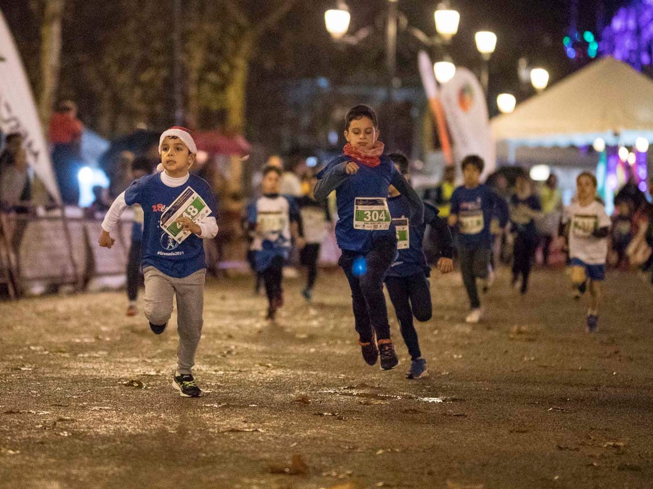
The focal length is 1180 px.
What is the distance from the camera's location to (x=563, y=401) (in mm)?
7919

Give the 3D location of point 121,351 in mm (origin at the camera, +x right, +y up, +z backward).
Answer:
(-1815, -951, -10428)

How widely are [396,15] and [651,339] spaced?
89.9ft

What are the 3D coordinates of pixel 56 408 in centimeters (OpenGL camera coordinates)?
(-165, -101, -719)

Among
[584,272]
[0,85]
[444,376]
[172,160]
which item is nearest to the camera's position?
[172,160]

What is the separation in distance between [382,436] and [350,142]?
253 cm

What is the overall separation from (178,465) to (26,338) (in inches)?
244

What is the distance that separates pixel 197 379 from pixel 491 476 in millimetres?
3553

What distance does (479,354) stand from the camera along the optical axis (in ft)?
35.0

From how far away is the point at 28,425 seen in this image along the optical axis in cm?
660

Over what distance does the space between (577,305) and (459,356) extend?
250 inches

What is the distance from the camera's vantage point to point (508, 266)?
26903 millimetres

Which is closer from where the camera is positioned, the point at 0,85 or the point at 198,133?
the point at 0,85

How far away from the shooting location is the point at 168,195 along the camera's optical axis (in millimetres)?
7740

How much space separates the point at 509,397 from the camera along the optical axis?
807cm

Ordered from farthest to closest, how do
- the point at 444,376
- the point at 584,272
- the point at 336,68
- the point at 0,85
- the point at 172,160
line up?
1. the point at 336,68
2. the point at 0,85
3. the point at 584,272
4. the point at 444,376
5. the point at 172,160

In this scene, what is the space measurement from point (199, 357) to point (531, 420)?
378 centimetres

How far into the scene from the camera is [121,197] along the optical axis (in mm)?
7838

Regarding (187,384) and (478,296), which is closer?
(187,384)

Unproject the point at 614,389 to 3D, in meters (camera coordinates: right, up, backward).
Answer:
(2.09, -1.05, -8.60)

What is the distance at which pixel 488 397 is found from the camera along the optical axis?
26.4ft

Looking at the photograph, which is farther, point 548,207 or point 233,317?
point 548,207

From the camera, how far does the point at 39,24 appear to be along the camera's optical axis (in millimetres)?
33918
